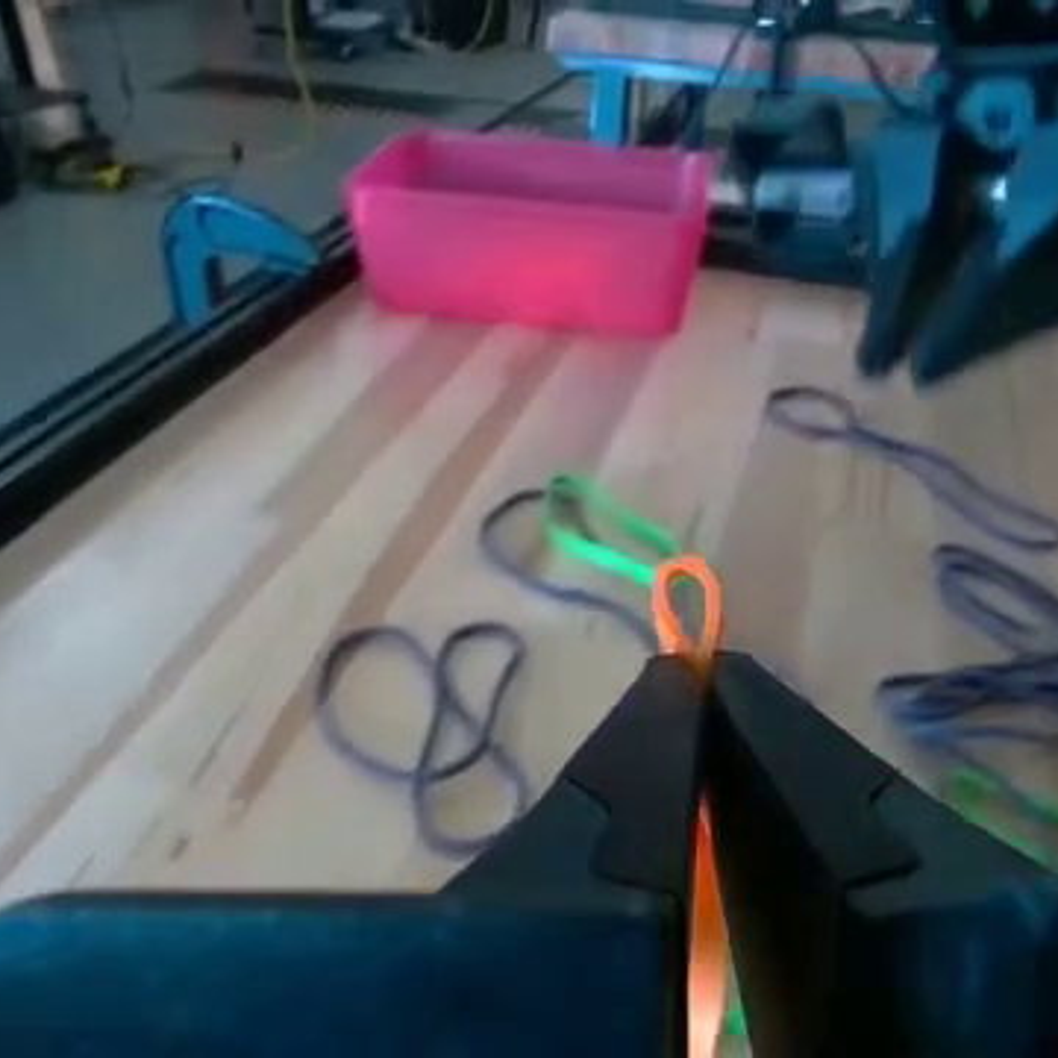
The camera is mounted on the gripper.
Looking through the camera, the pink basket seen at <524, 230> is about 46.8 cm away.
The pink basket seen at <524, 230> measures 17.5 cm across.
